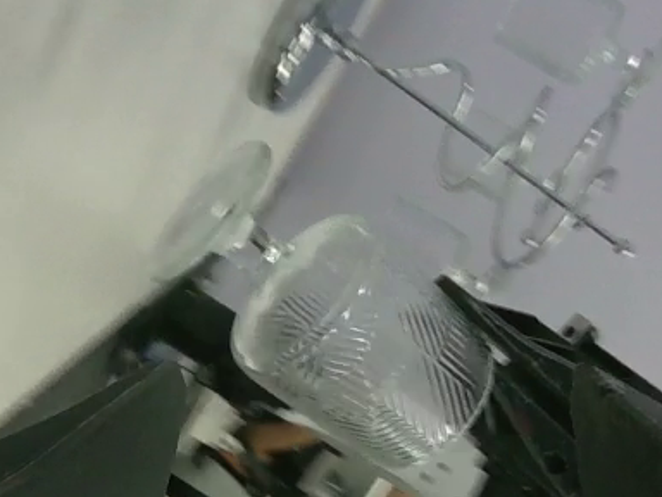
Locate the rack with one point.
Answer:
(530,142)

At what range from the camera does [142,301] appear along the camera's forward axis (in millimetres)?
572

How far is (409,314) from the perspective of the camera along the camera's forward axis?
0.22 meters

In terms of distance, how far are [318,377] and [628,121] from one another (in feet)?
2.22

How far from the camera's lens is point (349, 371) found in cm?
21.2

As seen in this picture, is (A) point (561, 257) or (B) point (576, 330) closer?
(B) point (576, 330)

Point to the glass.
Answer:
(361,340)

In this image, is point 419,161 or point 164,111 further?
point 419,161

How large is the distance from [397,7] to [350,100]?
0.407 ft

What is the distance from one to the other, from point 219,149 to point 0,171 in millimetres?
272

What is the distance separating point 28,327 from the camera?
36.3cm

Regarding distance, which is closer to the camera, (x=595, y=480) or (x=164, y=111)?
(x=595, y=480)

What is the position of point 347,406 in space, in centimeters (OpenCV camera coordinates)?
(0.6, 5.2, 22.0)

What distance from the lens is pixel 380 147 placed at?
34.64 inches

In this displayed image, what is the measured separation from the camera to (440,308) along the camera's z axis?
231mm

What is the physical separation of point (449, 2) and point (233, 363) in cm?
48.4

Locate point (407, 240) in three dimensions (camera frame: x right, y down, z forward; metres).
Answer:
(0.105, -0.010, 0.914)

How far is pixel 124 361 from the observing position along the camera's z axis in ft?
1.96

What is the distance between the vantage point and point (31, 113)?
24.3 centimetres
